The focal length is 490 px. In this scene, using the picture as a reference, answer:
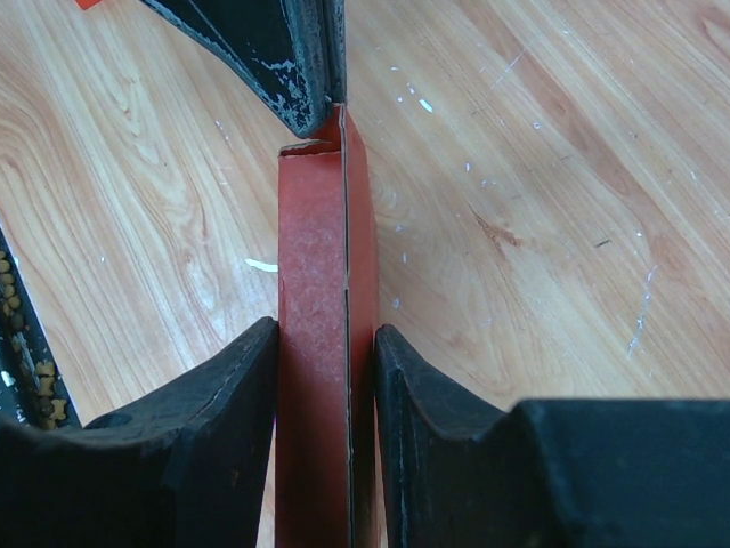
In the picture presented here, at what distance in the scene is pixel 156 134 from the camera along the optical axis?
242 millimetres

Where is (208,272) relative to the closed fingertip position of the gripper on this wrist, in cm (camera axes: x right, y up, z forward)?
(-6.1, 1.8, 7.5)

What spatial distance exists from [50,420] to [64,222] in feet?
0.306

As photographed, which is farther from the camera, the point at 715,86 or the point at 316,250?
the point at 715,86

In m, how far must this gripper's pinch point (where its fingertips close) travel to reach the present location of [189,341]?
0.095

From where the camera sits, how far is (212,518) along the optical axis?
77mm

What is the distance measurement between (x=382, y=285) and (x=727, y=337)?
0.149 meters

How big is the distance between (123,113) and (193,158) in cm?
4.7

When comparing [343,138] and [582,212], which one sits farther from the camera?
[582,212]

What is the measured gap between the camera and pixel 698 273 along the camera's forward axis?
0.725ft

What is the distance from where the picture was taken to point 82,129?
0.797 feet

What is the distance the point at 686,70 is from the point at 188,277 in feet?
0.861

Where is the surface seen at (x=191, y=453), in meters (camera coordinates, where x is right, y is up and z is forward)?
(-0.024, -0.025, 0.066)

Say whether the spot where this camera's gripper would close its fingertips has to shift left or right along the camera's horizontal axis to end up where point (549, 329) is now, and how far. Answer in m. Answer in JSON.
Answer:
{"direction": "right", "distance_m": 0.092}

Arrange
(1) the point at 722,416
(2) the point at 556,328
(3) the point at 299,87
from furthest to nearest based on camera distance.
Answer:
1. (2) the point at 556,328
2. (3) the point at 299,87
3. (1) the point at 722,416

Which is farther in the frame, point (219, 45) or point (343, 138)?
point (343, 138)

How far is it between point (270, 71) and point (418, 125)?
0.130m

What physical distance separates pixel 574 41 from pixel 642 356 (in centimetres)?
15.9

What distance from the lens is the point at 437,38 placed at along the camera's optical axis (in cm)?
25.3

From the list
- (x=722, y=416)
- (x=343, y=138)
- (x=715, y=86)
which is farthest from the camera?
(x=715, y=86)

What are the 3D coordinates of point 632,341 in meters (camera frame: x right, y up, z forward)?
(0.115, -0.029, 0.214)

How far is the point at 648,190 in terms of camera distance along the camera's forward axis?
0.757 ft

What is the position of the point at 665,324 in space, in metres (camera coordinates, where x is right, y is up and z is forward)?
(0.130, -0.022, 0.216)

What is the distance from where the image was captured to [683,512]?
0.102 ft

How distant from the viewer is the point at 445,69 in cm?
24.8

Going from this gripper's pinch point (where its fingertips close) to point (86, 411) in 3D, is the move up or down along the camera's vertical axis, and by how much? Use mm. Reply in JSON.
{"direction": "down", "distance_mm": 43}

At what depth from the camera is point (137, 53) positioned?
0.253 metres
